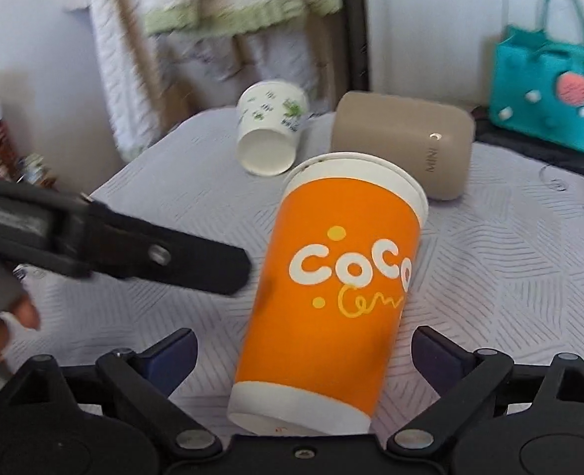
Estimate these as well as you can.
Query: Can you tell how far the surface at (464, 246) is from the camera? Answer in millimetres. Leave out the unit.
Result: 239
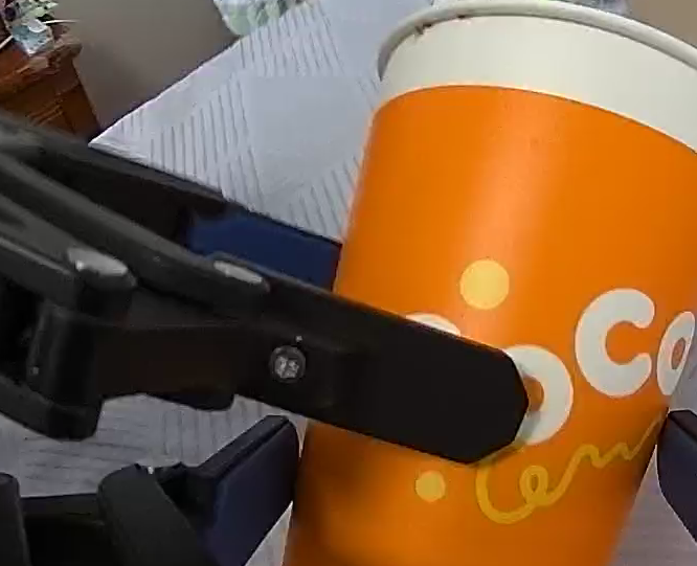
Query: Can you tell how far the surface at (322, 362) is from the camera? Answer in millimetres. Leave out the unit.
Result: 100
